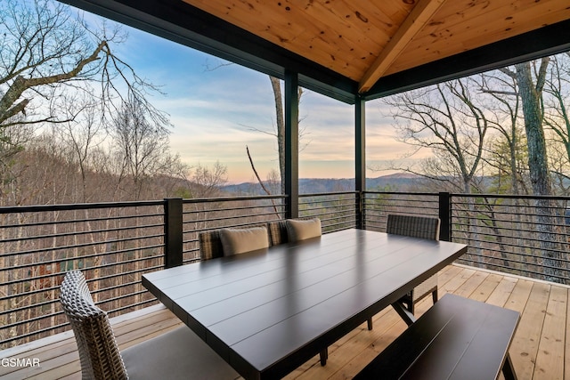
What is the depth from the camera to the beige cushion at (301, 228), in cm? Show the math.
Edge pixels: (287, 231), (321, 229)
Physical span across the line of sight ≈ 30.6 cm
Span in pixels = sqrt((321 - 287)^2 + (231 - 229)^2) = 34 px
Focal length ≈ 270 px
Depth = focal length * physical span / span in pixels = 270 * 30.6 / 34 = 243.0 cm
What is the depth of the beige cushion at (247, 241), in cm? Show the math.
Edge pixels: (221, 243), (268, 234)
Physical span across the line of sight ≈ 35.0 cm
Span in pixels = sqrt((268 - 221)^2 + (243 - 234)^2) = 48 px
Depth = focal length * physical span / span in pixels = 270 * 35.0 / 48 = 196.9 cm
